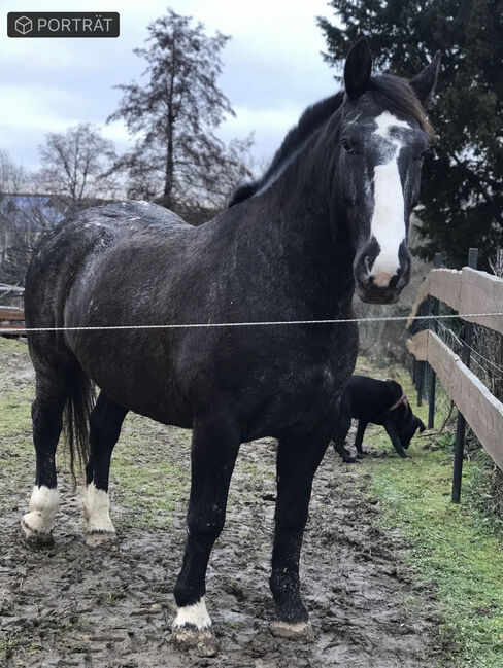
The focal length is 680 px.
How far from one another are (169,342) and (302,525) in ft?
3.65

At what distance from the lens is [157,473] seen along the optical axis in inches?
229

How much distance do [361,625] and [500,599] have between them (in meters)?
0.82

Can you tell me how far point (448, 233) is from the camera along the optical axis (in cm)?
1390

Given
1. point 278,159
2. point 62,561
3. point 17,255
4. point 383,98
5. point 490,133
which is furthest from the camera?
point 17,255

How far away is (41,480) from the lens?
4.22 meters

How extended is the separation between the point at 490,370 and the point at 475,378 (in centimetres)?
116

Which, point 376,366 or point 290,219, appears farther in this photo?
point 376,366

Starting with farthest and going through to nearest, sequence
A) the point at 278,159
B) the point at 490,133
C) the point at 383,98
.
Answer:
the point at 490,133, the point at 278,159, the point at 383,98

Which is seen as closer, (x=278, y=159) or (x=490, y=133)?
(x=278, y=159)

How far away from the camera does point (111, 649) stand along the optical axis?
117 inches

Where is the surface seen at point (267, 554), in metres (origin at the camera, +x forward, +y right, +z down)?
(4.15, 0.10, 1.35)

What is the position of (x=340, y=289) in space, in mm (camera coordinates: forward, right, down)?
(2945, 387, -193)

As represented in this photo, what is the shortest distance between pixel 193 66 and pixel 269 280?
56.5 feet

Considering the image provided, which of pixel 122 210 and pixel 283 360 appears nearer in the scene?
pixel 283 360

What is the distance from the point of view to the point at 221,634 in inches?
124

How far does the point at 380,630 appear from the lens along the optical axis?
322 cm

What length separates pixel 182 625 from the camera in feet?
9.97

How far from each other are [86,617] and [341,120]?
8.41 feet

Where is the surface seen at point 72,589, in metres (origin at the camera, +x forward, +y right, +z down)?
(3.59, -0.95, 1.35)

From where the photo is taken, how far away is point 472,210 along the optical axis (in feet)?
45.7

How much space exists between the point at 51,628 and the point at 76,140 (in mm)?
21126

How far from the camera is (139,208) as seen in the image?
15.1ft
